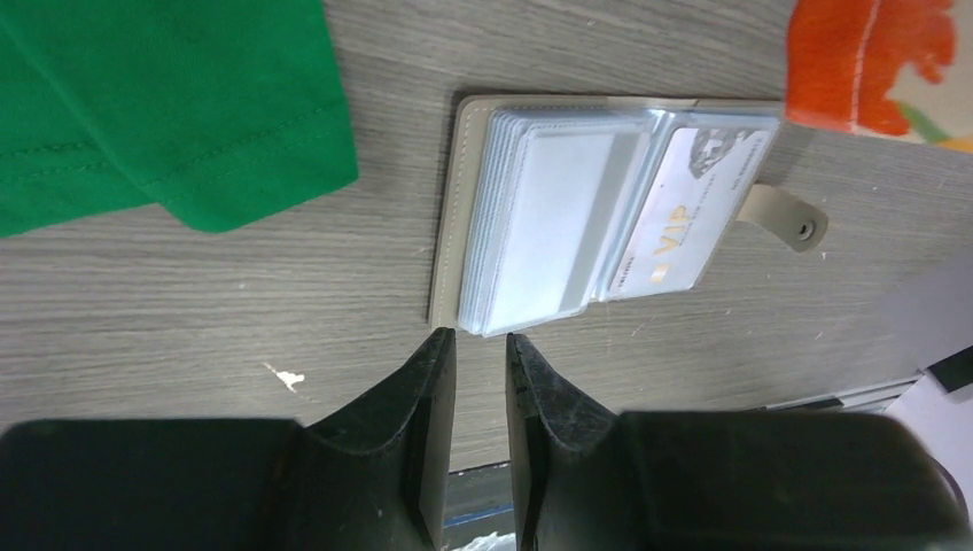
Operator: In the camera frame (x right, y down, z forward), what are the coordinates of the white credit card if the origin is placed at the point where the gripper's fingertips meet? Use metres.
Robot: (0.099, -0.070, 0.058)
